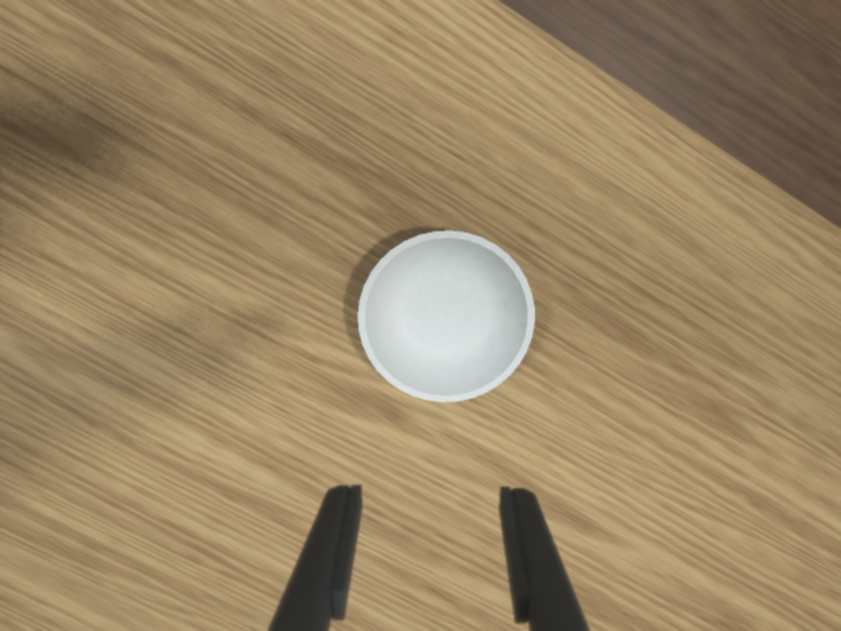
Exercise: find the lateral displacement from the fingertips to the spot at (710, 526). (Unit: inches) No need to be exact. 6 right
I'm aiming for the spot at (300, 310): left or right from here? left
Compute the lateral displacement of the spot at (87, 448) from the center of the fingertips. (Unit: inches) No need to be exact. 7 left
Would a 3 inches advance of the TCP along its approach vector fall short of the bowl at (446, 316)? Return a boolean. true
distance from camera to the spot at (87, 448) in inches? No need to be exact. 13
